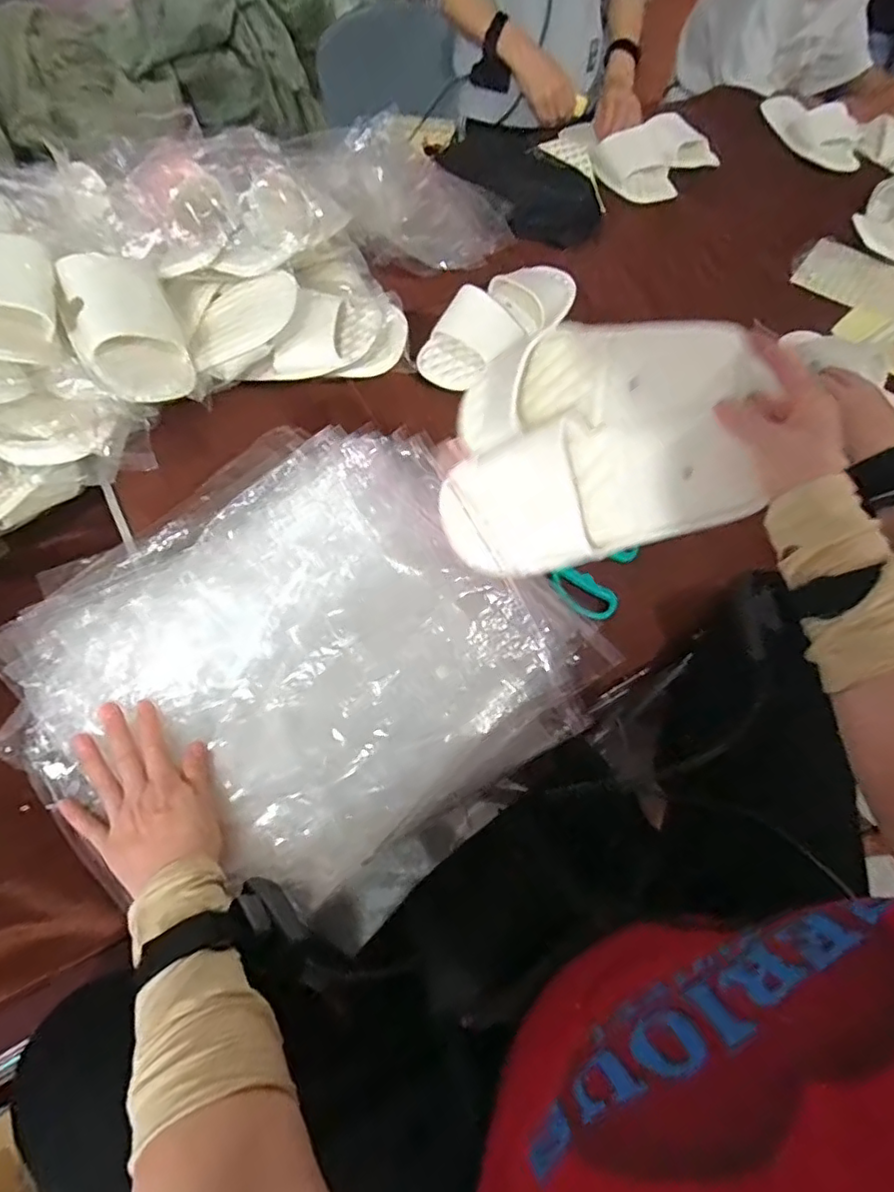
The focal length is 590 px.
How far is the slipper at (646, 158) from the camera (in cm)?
103.6
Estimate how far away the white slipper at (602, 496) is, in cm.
50.5
